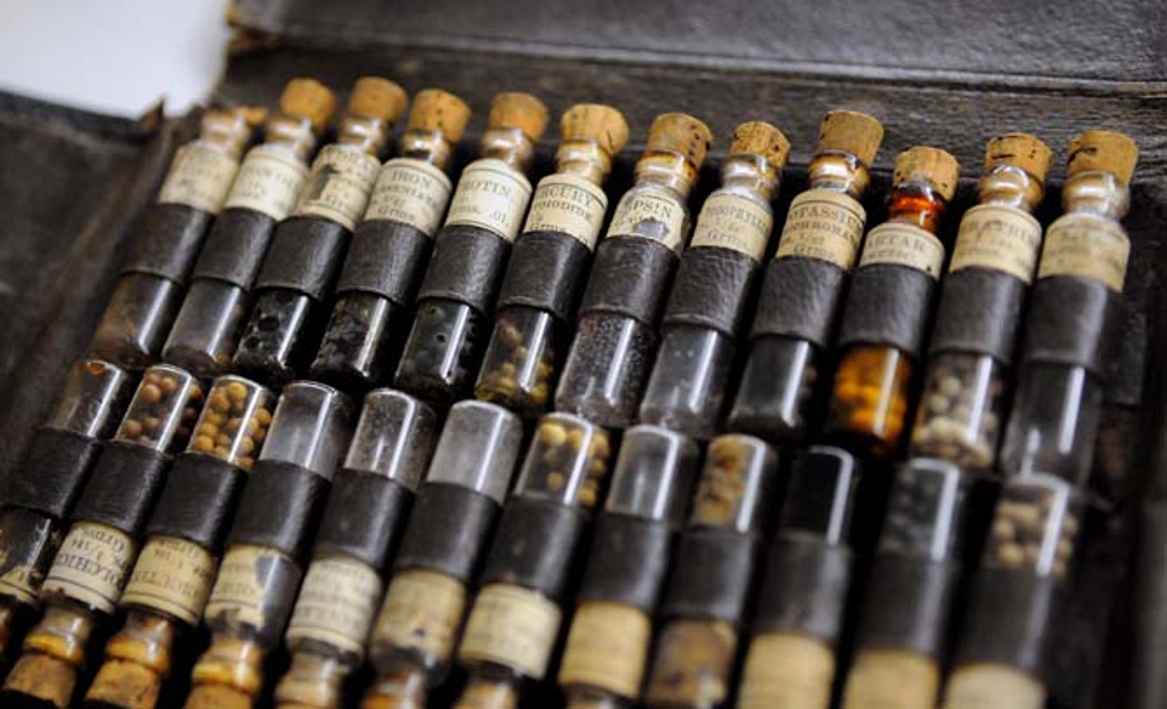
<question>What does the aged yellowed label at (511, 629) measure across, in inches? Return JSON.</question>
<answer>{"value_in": 0.5}</answer>
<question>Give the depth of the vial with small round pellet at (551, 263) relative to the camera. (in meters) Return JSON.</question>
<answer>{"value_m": 0.353}</answer>
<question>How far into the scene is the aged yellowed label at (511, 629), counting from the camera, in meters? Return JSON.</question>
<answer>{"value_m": 0.323}</answer>
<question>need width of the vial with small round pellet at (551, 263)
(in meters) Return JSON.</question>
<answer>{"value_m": 0.013}</answer>
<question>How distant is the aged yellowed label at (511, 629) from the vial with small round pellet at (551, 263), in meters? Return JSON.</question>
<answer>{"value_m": 0.065}</answer>
